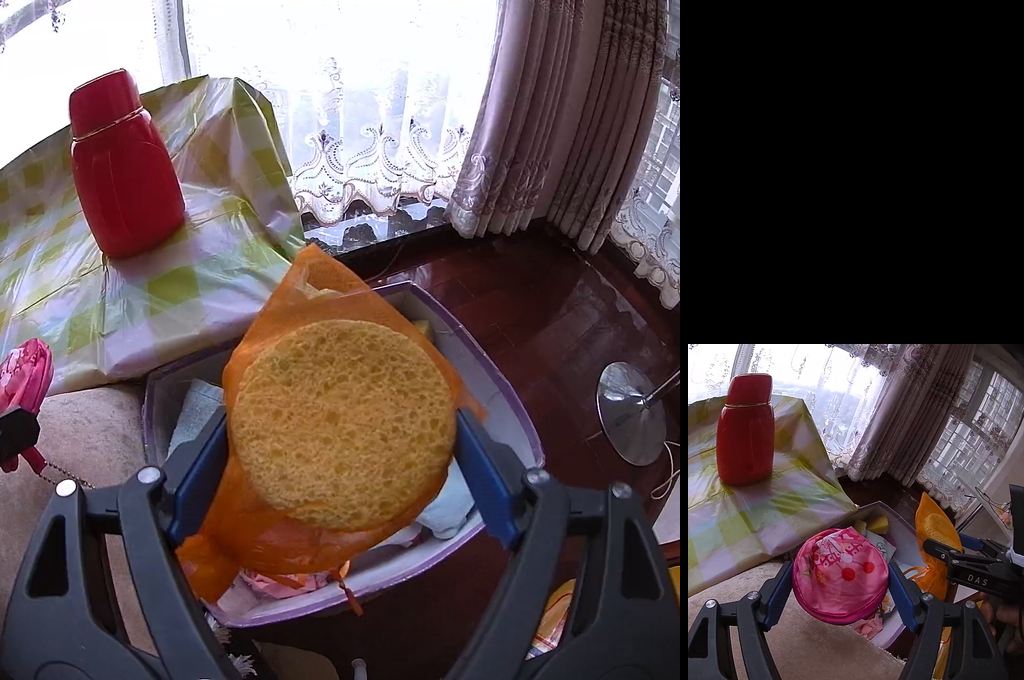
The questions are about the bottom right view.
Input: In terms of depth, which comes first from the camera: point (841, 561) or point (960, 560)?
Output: Point (841, 561)
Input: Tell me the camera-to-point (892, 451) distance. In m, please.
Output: 1.414 m
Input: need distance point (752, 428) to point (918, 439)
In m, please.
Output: 1.657 m
